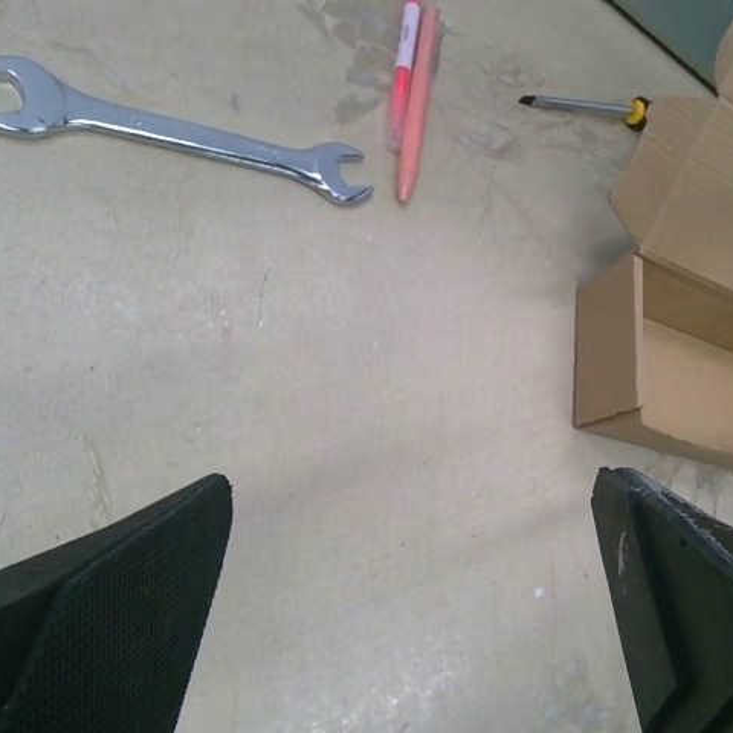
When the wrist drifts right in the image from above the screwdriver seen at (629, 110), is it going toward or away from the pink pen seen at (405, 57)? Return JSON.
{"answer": "away from"}
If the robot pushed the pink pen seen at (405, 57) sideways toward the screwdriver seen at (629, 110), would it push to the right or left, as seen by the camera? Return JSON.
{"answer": "right"}
